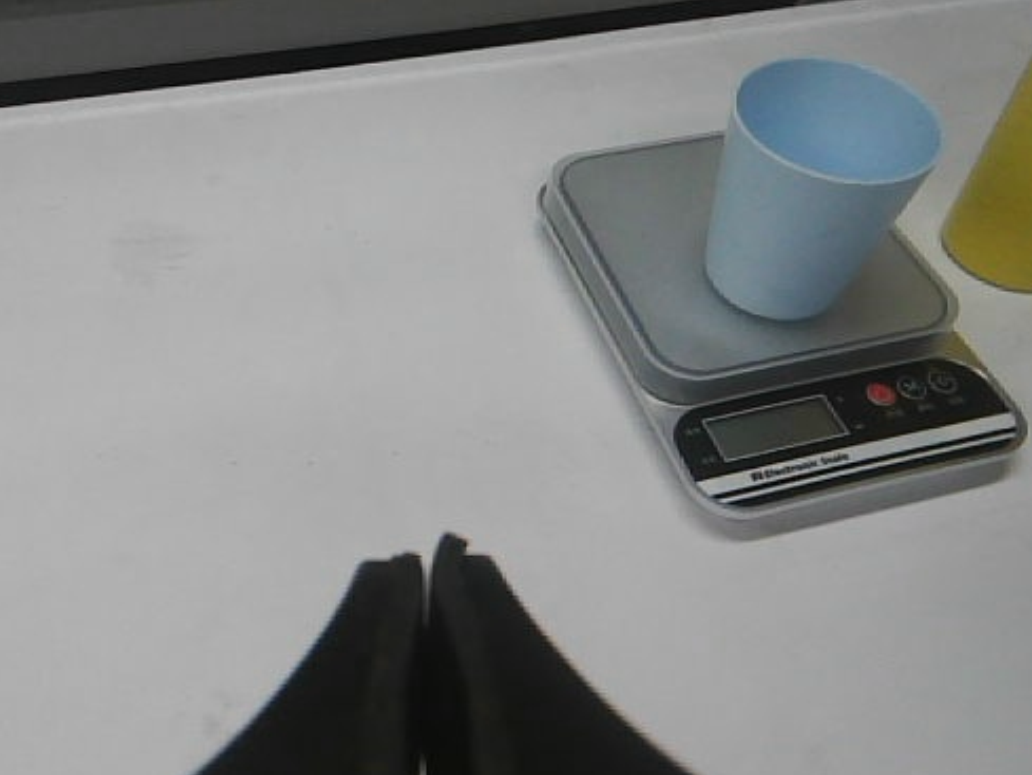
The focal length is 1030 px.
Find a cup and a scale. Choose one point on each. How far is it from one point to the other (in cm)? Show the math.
Cup: pixel (832, 142), depth ≈ 41.9 cm
Scale: pixel (775, 417), depth ≈ 41.9 cm
Difference across the image ≈ 11.3 cm
Depth difference = 41.9 - 41.9 = 0.0 cm
Straight-line distance = sqrt(difference across the image^2 + depth difference^2) = sqrt(11.3^2 + 0.0^2) = 11.3 cm
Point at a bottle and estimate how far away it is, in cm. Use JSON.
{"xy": [1020, 231], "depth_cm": 47.9}
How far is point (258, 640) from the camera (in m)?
0.370
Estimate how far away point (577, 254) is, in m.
0.469
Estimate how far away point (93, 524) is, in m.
0.400
